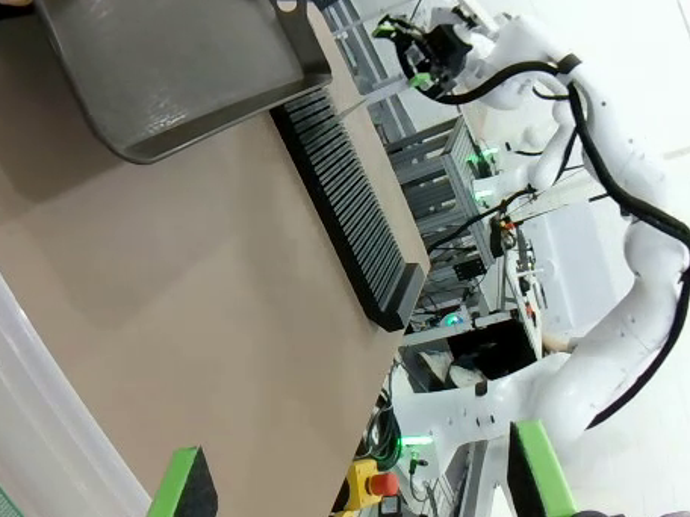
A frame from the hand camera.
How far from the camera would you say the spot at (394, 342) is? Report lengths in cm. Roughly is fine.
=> 87cm
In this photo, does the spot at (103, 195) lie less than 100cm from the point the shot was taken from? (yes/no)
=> yes
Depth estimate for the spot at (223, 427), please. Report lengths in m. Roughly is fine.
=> 0.47m
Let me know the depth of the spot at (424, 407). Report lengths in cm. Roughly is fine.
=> 105cm
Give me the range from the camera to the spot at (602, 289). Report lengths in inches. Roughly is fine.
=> 102in
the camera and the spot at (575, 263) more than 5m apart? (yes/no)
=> no
